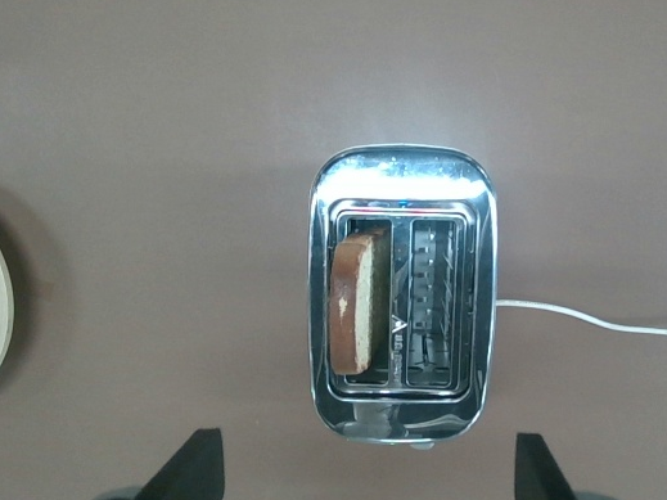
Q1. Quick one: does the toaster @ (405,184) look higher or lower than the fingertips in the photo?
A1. higher

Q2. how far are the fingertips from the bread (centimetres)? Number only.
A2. 19.7

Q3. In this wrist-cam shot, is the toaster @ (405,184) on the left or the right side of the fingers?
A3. right

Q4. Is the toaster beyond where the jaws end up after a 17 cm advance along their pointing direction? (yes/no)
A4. yes

